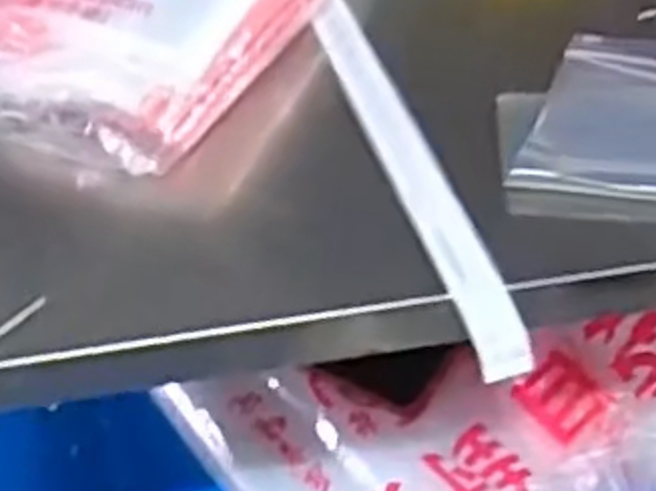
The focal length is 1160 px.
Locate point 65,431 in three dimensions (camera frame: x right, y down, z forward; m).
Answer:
(-0.161, 0.115, 0.711)

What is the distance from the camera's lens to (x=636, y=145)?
0.568m

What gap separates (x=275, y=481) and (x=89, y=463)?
5.09 inches

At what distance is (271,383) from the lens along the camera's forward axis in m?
0.686

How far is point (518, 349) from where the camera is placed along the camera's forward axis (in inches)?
19.44

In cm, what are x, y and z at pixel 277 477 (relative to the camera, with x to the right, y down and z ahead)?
(-2.8, 13.0, 64.0)

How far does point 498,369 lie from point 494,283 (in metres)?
0.040

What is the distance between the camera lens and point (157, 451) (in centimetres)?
70.4

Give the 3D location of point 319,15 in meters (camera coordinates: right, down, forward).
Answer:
(-0.004, -0.126, 0.661)

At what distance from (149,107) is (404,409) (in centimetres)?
22.1

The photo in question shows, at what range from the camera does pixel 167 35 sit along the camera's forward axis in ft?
1.911

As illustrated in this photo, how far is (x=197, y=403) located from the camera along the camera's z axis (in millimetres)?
675

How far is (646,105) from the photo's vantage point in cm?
58.5

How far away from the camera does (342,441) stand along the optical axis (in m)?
0.647

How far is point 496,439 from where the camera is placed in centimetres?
63.0
